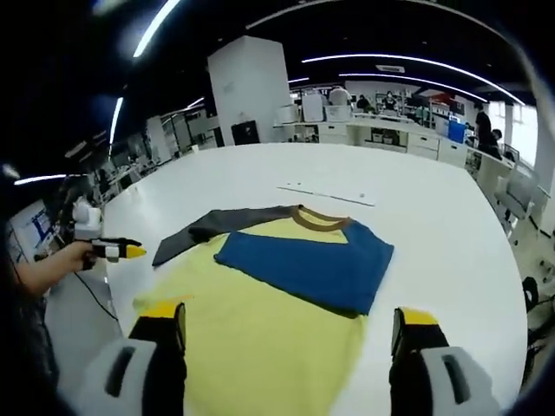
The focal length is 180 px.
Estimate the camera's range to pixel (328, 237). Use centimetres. The depth is 34.4 centimetres.
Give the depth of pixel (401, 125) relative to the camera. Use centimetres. The depth is 191.9 centimetres.
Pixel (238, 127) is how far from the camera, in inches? I'd say 98.5 inches.
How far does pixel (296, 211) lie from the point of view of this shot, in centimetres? 42.7 centimetres, roughly.
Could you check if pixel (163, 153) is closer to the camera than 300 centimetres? No.
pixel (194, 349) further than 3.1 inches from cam Yes.
